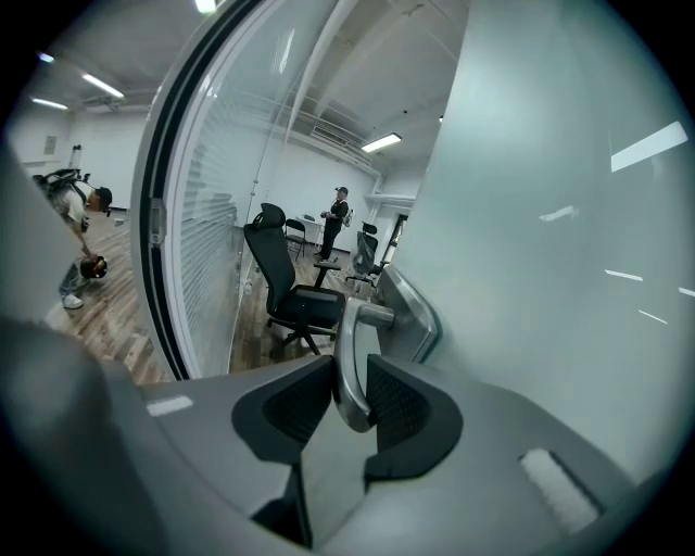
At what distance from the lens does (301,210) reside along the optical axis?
380.6 cm

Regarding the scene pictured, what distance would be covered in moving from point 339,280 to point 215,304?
2313 millimetres

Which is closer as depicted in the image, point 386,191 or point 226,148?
point 226,148

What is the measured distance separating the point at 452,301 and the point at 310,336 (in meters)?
1.245

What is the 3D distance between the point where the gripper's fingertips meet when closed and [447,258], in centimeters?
11.4

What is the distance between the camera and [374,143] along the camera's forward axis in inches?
102.61

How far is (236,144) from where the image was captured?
42.1 centimetres

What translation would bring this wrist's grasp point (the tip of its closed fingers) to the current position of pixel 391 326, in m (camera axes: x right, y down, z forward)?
(0.044, -0.005, 0.035)

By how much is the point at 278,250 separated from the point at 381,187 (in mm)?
4100

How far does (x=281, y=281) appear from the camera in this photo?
3.440 feet

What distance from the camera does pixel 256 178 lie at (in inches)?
39.69

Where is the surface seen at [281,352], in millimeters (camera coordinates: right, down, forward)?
(-531, 618, 1148)

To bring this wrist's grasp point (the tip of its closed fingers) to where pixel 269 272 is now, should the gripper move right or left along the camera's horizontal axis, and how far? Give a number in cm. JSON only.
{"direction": "left", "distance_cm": 47.4}

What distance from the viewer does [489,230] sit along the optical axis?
103 millimetres

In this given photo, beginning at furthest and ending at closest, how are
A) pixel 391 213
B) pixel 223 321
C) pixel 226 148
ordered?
1. pixel 391 213
2. pixel 223 321
3. pixel 226 148

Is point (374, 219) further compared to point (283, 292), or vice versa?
point (374, 219)

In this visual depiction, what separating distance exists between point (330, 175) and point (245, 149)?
3.707 metres

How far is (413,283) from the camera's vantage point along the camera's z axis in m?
0.155

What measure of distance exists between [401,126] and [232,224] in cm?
341.3

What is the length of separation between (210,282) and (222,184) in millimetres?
358

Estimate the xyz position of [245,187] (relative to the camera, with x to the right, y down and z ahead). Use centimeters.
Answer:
(-60.2, -49.5, 79.1)

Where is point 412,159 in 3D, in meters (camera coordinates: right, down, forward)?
(1.537, -2.832, 3.456)

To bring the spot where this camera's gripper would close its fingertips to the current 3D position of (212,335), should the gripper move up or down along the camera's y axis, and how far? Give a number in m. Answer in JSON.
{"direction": "down", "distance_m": 0.216}

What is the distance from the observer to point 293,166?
3.287 metres

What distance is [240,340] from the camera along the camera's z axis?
1.070m

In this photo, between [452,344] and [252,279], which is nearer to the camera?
[452,344]

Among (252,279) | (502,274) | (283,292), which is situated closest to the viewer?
(502,274)
